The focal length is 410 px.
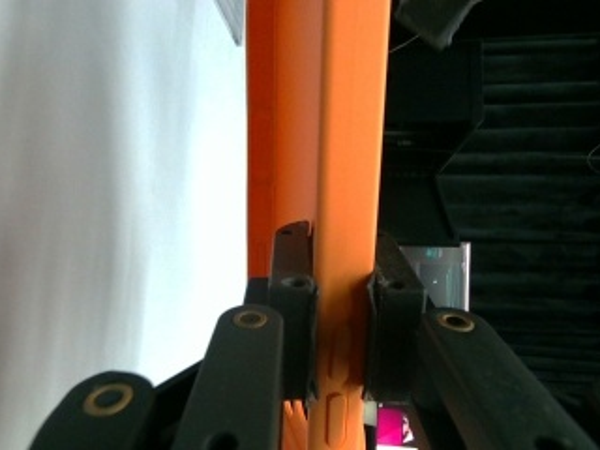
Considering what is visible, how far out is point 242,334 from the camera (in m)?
0.065

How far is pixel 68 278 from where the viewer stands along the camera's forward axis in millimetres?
145

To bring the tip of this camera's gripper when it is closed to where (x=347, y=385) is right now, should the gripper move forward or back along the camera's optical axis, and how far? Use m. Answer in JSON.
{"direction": "back", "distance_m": 0.031}

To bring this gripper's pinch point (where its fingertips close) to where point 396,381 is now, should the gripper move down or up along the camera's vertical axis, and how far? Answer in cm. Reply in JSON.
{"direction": "down", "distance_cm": 2.0}

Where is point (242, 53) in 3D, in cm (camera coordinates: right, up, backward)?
(-5.1, 15.3, -36.2)

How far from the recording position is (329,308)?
7.8cm

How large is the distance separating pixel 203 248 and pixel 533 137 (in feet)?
5.496

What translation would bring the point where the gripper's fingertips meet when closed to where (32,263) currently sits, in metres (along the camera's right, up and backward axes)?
(-0.092, -0.004, -0.016)

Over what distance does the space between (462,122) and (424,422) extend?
1.188 m

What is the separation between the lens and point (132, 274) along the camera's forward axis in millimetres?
187

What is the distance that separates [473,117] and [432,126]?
11.4 cm

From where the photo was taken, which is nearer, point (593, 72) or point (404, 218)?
point (404, 218)

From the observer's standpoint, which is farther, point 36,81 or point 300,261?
point 36,81

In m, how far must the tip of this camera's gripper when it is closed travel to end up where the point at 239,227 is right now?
0.253

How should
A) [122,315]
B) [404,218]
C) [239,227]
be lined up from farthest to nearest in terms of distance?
1. [404,218]
2. [239,227]
3. [122,315]

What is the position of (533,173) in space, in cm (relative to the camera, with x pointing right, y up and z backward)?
(89.7, 19.8, -158.5)

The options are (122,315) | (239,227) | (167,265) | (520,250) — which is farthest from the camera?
(520,250)

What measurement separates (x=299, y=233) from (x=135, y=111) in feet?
0.422

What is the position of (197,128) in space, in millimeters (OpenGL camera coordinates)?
(-66, 63, -262)

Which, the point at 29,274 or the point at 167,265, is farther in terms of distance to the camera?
the point at 167,265

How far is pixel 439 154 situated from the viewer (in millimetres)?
1456

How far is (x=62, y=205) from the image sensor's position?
0.464 feet

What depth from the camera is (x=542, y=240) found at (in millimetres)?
1562

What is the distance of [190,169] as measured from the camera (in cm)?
25.2

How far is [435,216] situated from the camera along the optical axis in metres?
1.411

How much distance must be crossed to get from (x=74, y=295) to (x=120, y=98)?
0.087m

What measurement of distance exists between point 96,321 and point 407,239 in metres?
1.290
